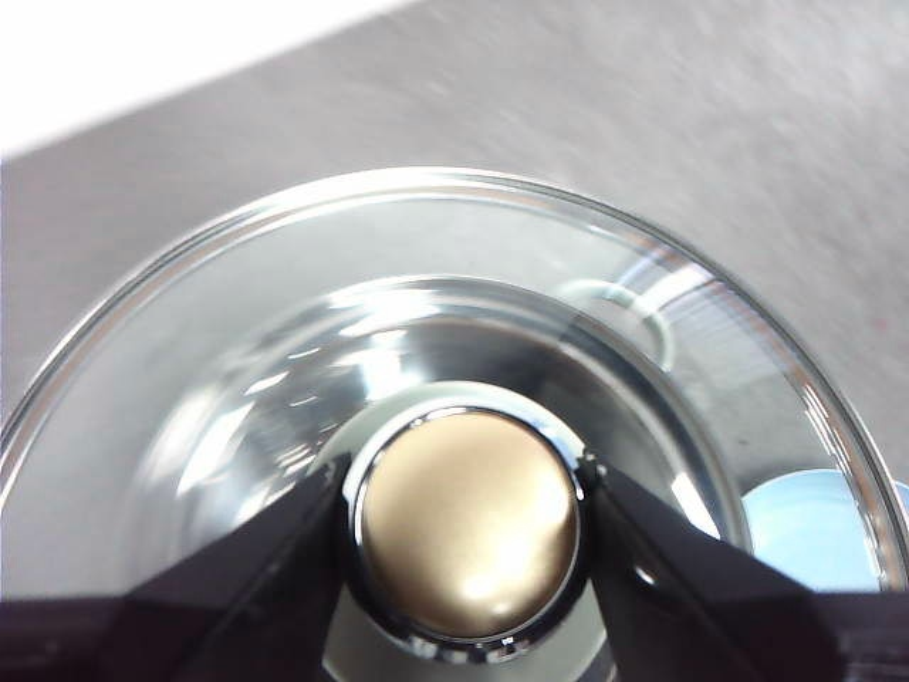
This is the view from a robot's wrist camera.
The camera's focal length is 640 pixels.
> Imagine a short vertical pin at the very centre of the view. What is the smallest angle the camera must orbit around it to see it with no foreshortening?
59 degrees
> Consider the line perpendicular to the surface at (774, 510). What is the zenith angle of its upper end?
19 degrees
